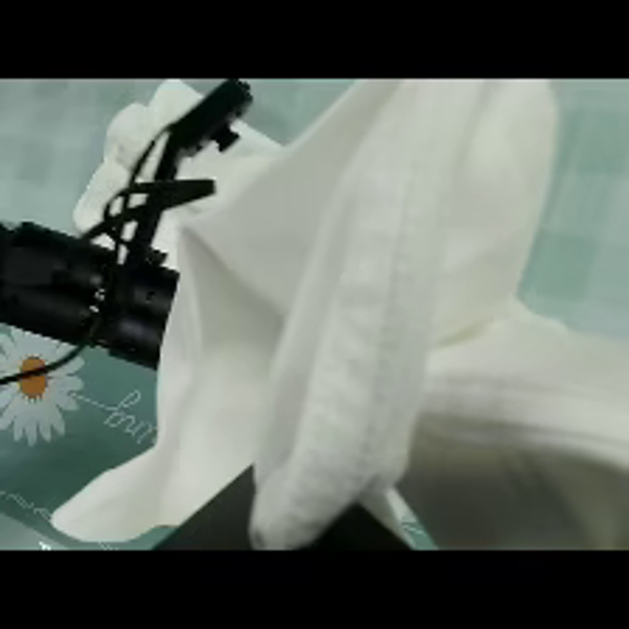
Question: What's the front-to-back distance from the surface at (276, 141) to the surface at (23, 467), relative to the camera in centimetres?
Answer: 10.2 centimetres.

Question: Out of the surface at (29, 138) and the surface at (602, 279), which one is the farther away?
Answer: Farther: the surface at (29, 138)

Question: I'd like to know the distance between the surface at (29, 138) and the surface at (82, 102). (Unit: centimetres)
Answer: About 7.1 centimetres apart.

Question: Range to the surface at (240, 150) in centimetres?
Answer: Maybe 50.3 centimetres.

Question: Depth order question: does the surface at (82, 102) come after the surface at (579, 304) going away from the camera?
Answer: Yep

